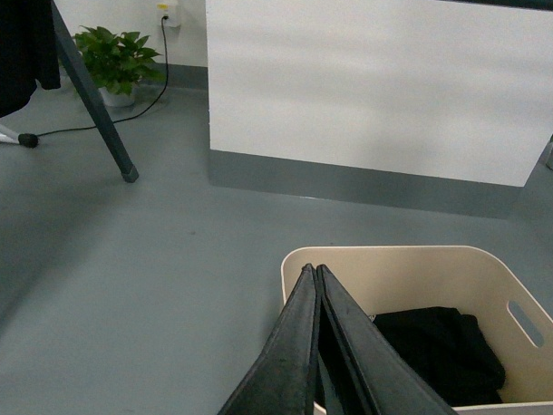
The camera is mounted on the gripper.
Query: The point at x=290, y=309 is it farther from camera than the point at x=501, y=346?
Result: nope
Query: Distance, the point at x=290, y=309 to the point at x=520, y=320? Reply in plain English.
Result: A string stretched from the point at x=290, y=309 to the point at x=520, y=320 would measure 688 mm.
Query: Which of the point at x=501, y=319 and the point at x=135, y=53 is at the greater distance from the camera? Reply in plain English.
Result: Depth comparison of the point at x=501, y=319 and the point at x=135, y=53: the farther is the point at x=135, y=53.
Query: how far between the point at x=169, y=12 and the point at x=454, y=390
Reply in plain English.
Result: The direct distance between the point at x=169, y=12 and the point at x=454, y=390 works out to 1804 mm.
Query: Distance between the point at x=135, y=53 and the point at x=501, y=346 please
Reply in plain English.
Result: The straight-line distance between the point at x=135, y=53 and the point at x=501, y=346 is 1619 mm.
